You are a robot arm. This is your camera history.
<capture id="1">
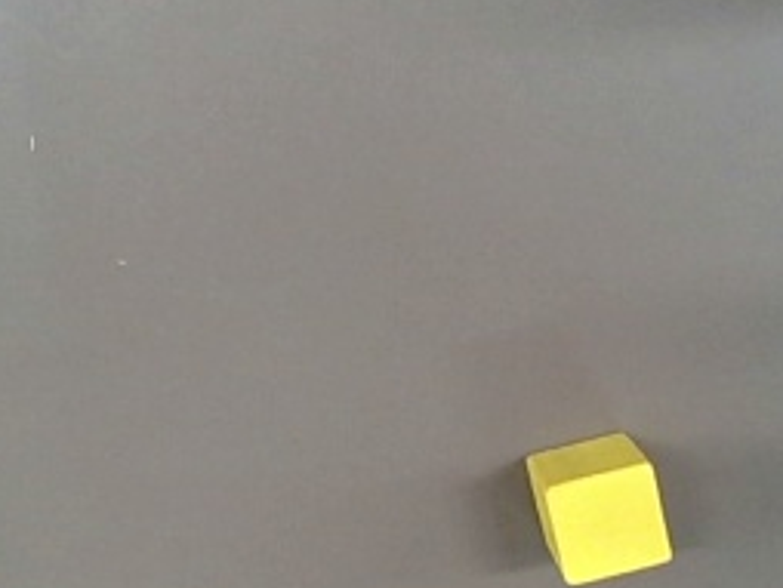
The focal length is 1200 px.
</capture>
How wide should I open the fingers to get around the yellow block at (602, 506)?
5.5 cm.
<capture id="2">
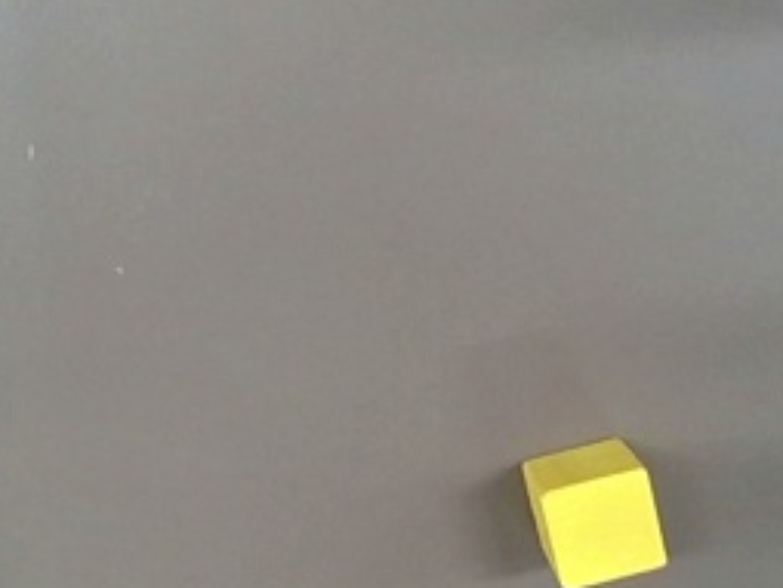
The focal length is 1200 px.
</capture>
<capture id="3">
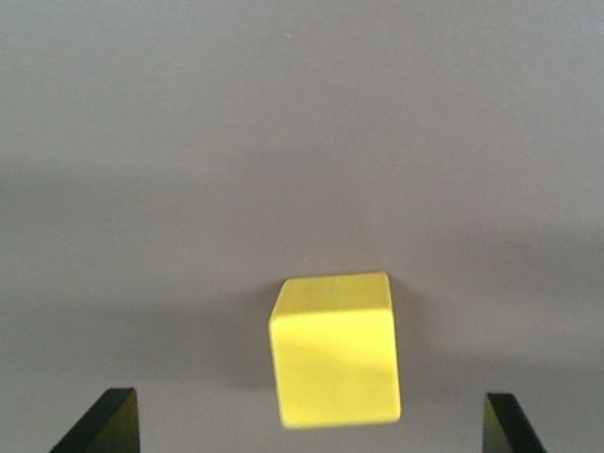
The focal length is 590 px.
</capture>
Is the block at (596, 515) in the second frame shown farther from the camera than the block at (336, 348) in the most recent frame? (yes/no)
Yes.
